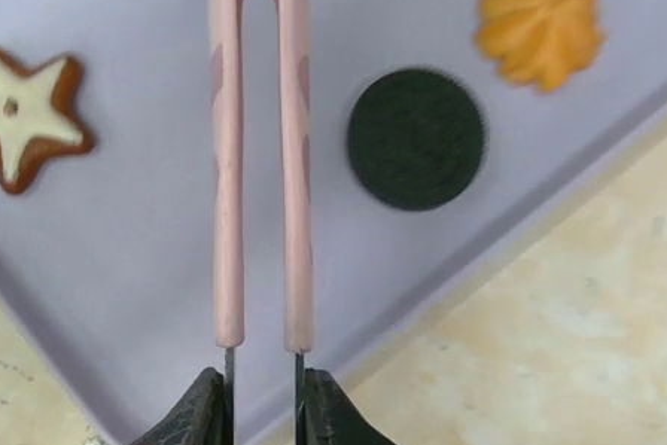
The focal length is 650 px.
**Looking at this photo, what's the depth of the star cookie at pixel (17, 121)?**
21.0 cm

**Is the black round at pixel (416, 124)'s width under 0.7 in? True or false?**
false

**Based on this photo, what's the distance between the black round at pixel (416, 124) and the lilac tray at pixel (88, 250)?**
11.7 cm

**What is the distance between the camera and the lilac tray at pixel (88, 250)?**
21.9 cm

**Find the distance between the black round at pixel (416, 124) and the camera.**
20.9 cm

